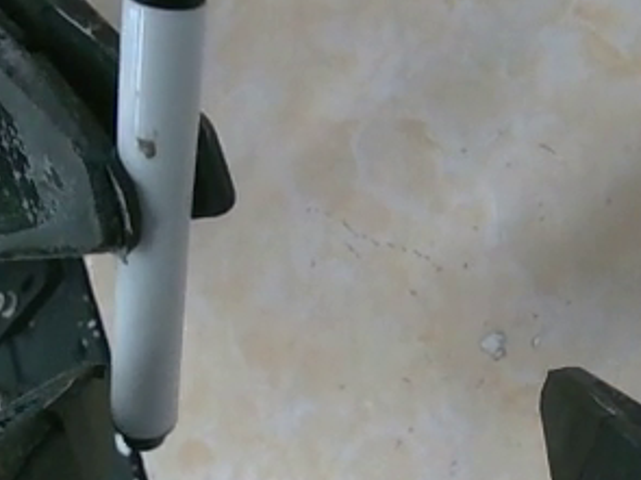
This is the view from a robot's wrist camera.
Report the depth value at the point at <422, 70>.
1. 11.8 inches
2. 6.8 inches
1

what depth is the point at <400, 166> at
1. 2.8 inches
2. 1.4 inches
3. 11.7 inches
4. 5.7 inches
3

what depth is the point at <613, 181> at
1. 9.5 inches
2. 20.6 inches
1

Let me check the distance from the point at <311, 468> to the point at <489, 40>.
1. 3.9 inches
2. 6.2 inches
2

At what distance from the camera does the point at <311, 468> appear?
1. 19.4 inches
2. 11.6 inches
3. 6.9 inches
2

If I'm looking through this camera, how far away is the point at <79, 216>?
1. 7.3 inches
2. 4.1 inches
2

In terms of depth, which comes first from the camera: the point at <92, 411> or the point at <489, 40>?
1. the point at <489, 40>
2. the point at <92, 411>
2

The point at <400, 166> is how far from the point at <422, 70>?
1. 1.4 inches
2. 0.9 inches
1

